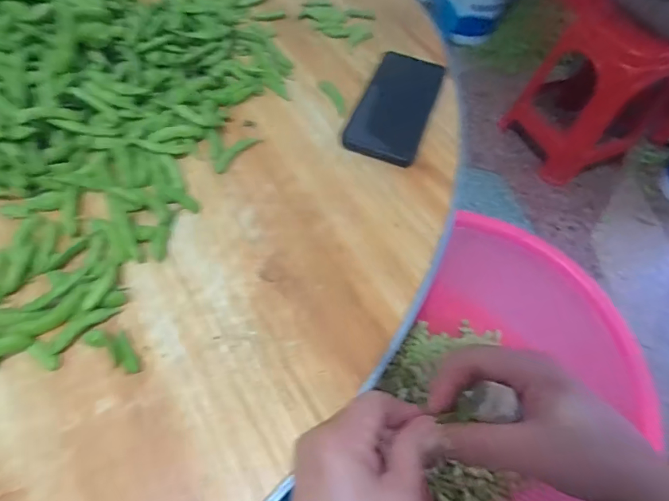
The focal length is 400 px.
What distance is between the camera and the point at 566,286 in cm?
51.1

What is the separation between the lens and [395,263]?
13.44 inches

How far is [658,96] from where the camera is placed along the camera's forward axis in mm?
1329

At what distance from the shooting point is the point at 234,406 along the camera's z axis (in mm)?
278

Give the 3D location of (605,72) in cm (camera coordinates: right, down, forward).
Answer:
(79.8, -52.5, 119.0)

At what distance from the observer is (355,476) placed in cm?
19.0

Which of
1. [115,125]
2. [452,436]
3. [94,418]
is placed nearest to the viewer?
[452,436]

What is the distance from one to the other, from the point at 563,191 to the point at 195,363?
1.37m

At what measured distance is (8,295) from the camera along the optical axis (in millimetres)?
308

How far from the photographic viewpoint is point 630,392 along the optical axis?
44.7cm

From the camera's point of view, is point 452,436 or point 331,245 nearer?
point 452,436

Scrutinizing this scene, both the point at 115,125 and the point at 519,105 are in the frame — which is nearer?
the point at 115,125

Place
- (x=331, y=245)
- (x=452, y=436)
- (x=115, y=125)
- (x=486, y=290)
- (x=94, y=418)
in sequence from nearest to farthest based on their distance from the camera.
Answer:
(x=452, y=436), (x=94, y=418), (x=331, y=245), (x=115, y=125), (x=486, y=290)

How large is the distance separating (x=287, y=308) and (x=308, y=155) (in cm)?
16.0

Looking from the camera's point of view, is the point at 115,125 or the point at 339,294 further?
the point at 115,125

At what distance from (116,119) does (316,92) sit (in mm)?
202

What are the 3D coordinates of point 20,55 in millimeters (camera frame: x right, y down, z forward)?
(-281, -175, 361)

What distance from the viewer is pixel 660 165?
1.50 m

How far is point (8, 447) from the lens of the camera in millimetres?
261

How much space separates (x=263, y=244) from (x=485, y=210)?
1.23m

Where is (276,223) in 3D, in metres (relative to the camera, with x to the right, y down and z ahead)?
(-0.051, -0.024, 0.354)

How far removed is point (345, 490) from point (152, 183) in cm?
29.6

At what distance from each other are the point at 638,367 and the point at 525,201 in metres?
1.03
